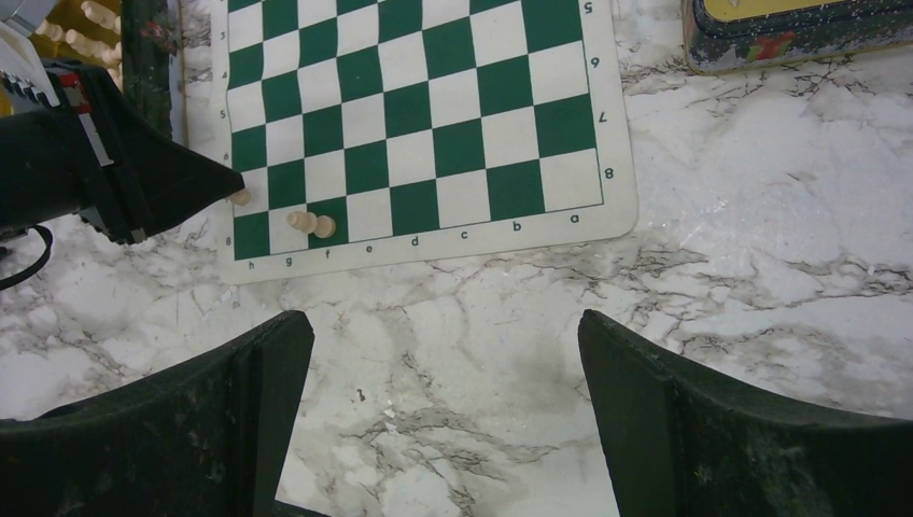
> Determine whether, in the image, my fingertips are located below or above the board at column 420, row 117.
below
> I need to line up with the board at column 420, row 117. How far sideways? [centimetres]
left by 2 centimetres
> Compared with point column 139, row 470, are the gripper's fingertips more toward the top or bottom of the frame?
top
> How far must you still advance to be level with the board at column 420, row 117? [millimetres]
approximately 218 millimetres
